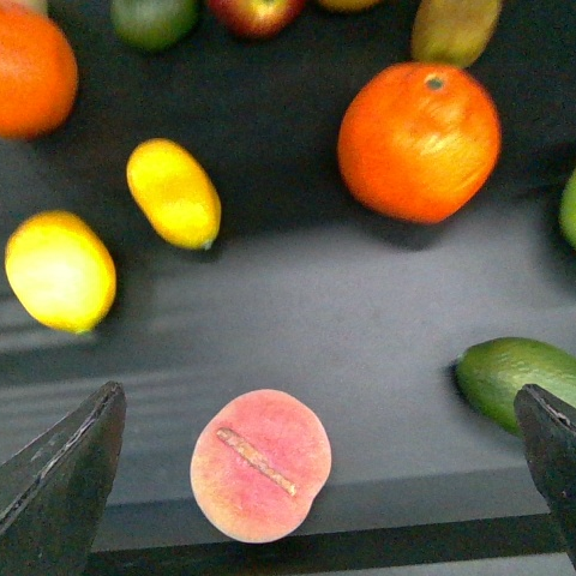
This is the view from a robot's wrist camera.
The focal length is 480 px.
Prompt: Which direction, left or right, would you tug the bright yellow oval lemon at (x=59, y=270) to get it farther from the middle of the image?
Response: Left

Prompt: From the camera's view, which of the two is not the leftmost: the bright yellow oval lemon at (x=59, y=270) or the pink peach at (x=259, y=463)?
Response: The pink peach

